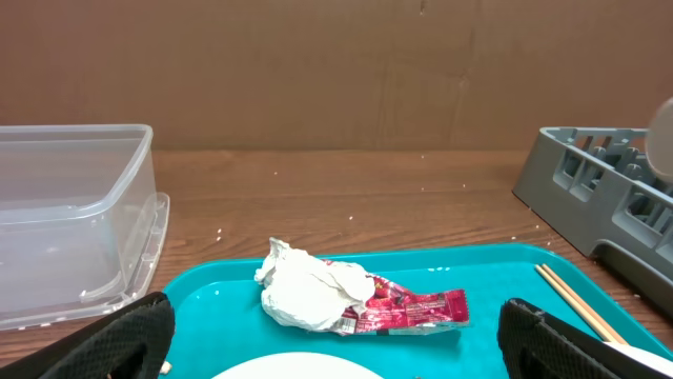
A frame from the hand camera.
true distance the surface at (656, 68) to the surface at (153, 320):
35.8 in
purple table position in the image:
No purple table in view
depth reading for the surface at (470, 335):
11.4 in
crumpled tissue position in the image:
(310, 290)
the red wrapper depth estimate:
11.0 in
